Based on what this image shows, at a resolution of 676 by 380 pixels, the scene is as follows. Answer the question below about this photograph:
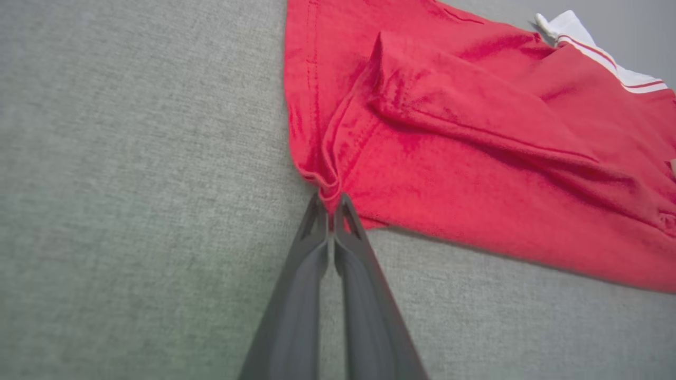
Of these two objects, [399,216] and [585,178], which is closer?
[399,216]

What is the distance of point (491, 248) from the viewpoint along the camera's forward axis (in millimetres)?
131

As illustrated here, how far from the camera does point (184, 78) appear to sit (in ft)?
0.38

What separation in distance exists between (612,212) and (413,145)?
0.14m

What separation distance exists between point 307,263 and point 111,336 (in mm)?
69

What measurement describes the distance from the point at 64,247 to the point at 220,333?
0.194 ft

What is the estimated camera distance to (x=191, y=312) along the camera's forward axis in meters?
0.09

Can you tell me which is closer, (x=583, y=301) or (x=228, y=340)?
(x=228, y=340)

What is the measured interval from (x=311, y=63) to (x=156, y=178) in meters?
0.09

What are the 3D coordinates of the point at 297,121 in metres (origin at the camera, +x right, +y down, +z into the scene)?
(-0.018, -0.027, 0.121)

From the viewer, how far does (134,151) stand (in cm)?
9.8

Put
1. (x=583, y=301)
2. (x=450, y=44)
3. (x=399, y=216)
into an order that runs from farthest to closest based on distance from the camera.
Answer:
(x=450, y=44)
(x=583, y=301)
(x=399, y=216)

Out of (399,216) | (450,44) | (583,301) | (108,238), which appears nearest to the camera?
(108,238)

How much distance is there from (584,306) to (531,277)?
0.136ft

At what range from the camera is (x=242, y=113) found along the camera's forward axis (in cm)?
11.7

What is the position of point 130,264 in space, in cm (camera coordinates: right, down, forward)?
(-7.0, 2.9, 8.5)

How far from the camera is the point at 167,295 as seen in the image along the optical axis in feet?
0.28

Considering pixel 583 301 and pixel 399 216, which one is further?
pixel 583 301

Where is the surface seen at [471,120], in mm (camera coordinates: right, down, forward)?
(66, -29, 126)

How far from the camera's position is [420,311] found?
11.1cm

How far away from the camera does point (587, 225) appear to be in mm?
149

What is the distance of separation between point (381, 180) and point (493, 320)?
0.280ft

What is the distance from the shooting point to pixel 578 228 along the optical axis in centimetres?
14.6
